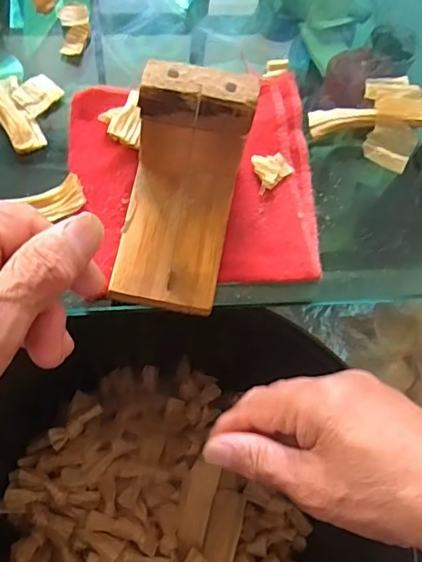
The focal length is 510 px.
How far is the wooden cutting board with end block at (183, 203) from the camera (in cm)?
27.8
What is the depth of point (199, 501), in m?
0.47
